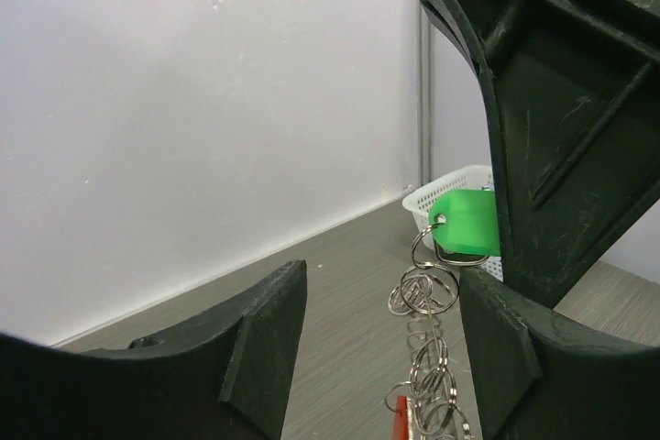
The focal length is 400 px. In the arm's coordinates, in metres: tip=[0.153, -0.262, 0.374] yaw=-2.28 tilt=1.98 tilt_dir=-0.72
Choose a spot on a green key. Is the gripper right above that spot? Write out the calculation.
Green key: pixel (467, 234)
Spot straight below the gripper: below the picture
Offset right in the picture ≈ 0.030 m
Offset up in the picture ≈ -0.009 m (measured parallel to the ground, though from here the point appears above the landing spot)
Picture right, in the arm's axes = (cos(yaw), sin(yaw)) = (cos(-2.28), sin(-2.28)) = (-0.651, -0.759)
Picture up, in the arm's axes = (-sin(yaw), cos(yaw)) = (0.759, -0.651)
Move = offset right × picture right + offset up × picture up = 0.030 × (-0.651, -0.759) + (-0.009) × (0.759, -0.651) = (-0.026, -0.017) m
New position = tip + move = (0.153, -0.262) + (-0.026, -0.017) = (0.127, -0.279) m
Distance to move = √((-0.026)² + (-0.017)²) = 0.031 m
Lined up (within 0.02 m)? 0.031 ≥ 0.02, so no
